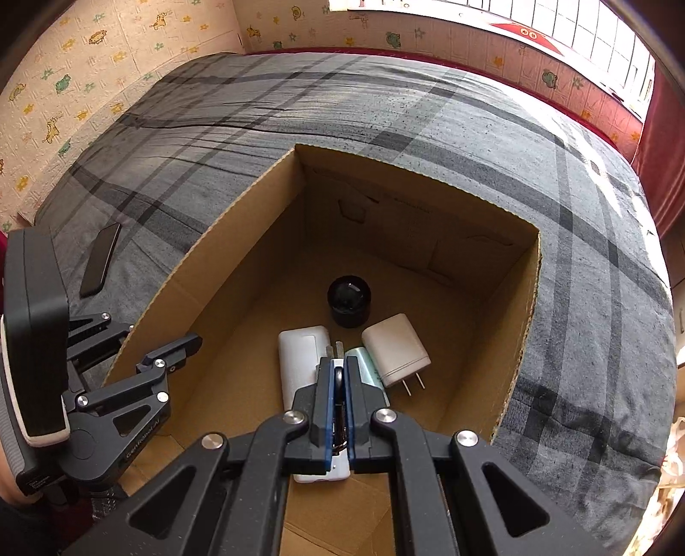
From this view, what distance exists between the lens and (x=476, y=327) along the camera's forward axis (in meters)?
0.229

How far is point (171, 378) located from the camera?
0.611 feet

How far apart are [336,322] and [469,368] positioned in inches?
5.02

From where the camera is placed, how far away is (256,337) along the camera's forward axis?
247 mm

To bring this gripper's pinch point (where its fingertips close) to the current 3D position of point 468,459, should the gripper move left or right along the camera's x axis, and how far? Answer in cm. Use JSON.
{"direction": "right", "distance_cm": 3.5}

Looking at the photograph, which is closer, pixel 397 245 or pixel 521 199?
pixel 397 245

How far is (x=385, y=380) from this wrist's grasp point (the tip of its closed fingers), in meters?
0.081

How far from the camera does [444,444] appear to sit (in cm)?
6.8

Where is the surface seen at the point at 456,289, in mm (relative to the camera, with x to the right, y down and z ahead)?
(121, -8, 249)

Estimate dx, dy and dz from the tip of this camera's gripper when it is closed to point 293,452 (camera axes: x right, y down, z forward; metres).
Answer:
(-0.014, 0.009, -0.063)

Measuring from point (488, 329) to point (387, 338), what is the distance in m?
0.088

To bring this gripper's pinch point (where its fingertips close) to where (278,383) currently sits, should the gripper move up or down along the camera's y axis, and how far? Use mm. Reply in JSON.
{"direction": "down", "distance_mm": 42}

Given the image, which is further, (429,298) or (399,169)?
(429,298)

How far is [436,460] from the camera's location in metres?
0.063

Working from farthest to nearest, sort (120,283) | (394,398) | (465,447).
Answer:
(120,283)
(394,398)
(465,447)

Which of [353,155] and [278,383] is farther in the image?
[278,383]

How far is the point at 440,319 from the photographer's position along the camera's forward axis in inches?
9.40

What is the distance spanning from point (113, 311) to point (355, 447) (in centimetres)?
38.5

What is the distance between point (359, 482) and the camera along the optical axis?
0.592 ft

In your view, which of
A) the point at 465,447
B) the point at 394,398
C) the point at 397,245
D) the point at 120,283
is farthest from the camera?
the point at 120,283

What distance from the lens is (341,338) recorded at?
0.788 feet

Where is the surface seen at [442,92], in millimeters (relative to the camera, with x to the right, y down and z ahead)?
(254, -496, 455)

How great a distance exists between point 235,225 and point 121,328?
0.119m

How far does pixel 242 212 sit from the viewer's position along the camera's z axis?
0.187 metres

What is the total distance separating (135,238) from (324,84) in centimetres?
57.3

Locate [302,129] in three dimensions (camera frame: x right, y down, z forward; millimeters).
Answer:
(-66, -313, 418)

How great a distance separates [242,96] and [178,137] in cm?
22.2
